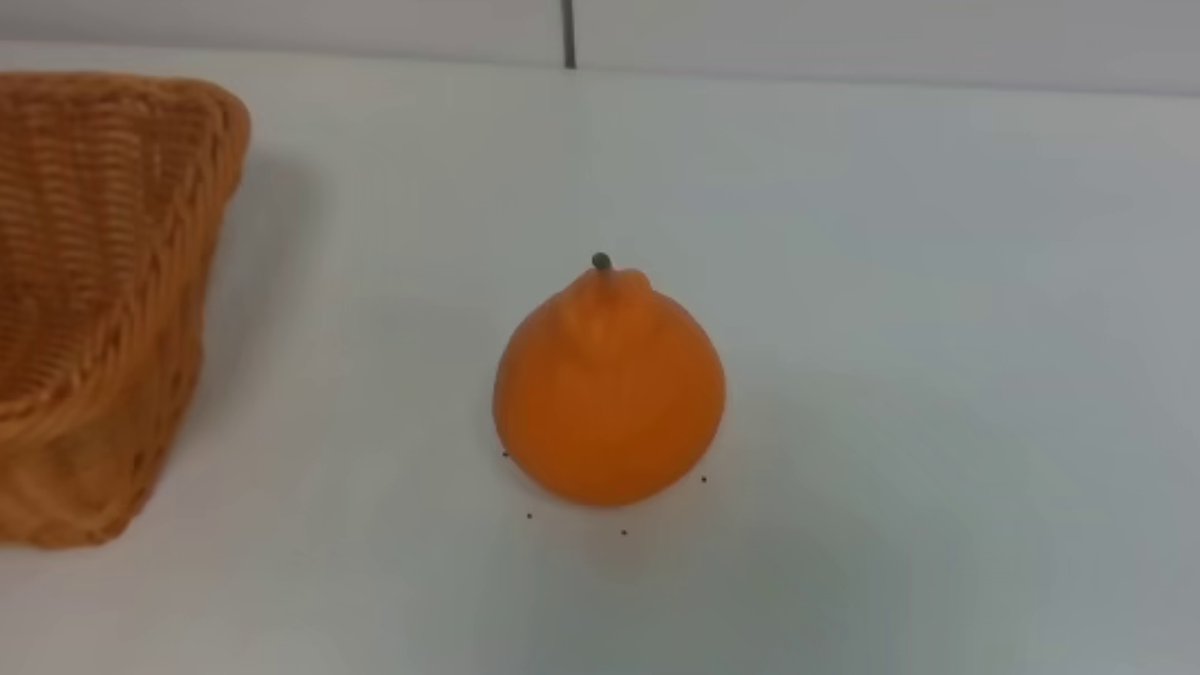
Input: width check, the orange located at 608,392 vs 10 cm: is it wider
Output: No.
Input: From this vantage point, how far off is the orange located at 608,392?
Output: Roughly 0.449 m.
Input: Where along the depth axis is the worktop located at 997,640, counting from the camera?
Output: Roughly 0.448 m.
